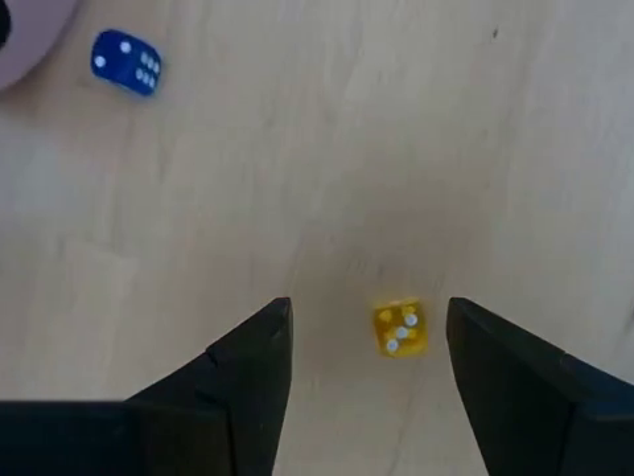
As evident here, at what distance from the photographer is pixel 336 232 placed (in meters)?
0.13

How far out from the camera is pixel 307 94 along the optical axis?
13.0 cm

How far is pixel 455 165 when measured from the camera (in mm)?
127

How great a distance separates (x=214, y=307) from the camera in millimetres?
135

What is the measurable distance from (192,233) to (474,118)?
9.3 cm

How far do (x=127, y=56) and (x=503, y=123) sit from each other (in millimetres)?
111

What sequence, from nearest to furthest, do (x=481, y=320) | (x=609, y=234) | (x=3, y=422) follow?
1. (x=3, y=422)
2. (x=481, y=320)
3. (x=609, y=234)

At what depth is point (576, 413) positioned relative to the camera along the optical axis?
0.189ft

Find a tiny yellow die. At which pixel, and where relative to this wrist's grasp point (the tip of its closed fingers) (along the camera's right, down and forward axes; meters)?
[400,328], offset (0.013, 0.007, 0.021)

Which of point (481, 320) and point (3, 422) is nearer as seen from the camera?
point (3, 422)

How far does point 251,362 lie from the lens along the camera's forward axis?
7.1 centimetres

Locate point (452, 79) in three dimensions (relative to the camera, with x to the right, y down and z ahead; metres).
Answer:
(0.040, -0.047, 0.127)

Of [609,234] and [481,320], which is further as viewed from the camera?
[609,234]

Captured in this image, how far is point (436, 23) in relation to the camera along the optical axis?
126 mm

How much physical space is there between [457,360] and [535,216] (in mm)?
56

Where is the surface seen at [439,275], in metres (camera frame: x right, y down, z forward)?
(0.037, 0.011, 0.129)

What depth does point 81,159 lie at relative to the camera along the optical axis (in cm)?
13.7

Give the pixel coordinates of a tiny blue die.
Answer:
[126, 61]

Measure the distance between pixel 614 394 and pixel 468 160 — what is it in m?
0.08
